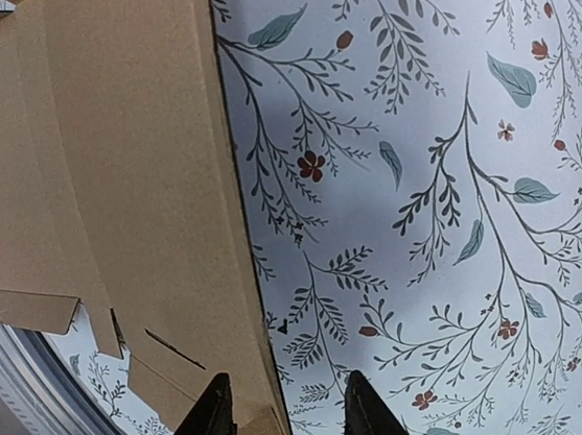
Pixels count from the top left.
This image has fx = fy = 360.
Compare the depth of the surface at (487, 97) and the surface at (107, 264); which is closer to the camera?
the surface at (487, 97)
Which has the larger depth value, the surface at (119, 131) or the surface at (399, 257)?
the surface at (399, 257)
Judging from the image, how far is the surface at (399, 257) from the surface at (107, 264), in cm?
16 centimetres
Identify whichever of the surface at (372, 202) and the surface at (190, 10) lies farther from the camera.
the surface at (372, 202)
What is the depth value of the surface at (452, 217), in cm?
17 centimetres
